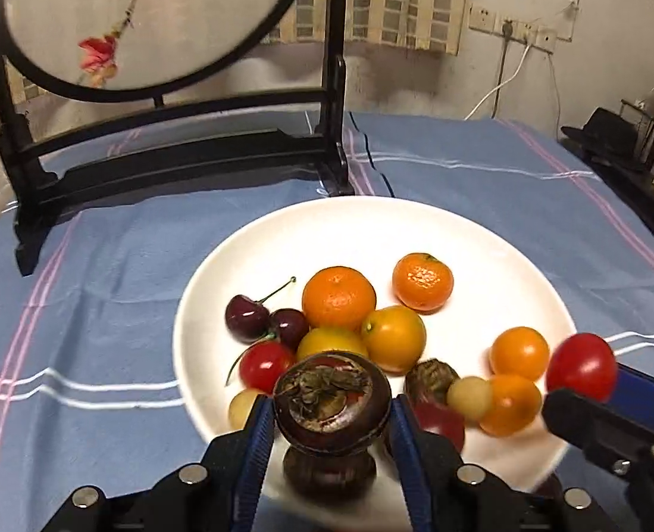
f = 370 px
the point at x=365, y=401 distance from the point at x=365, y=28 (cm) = 92
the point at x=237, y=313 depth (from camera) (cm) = 21
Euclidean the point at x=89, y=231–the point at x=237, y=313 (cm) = 23
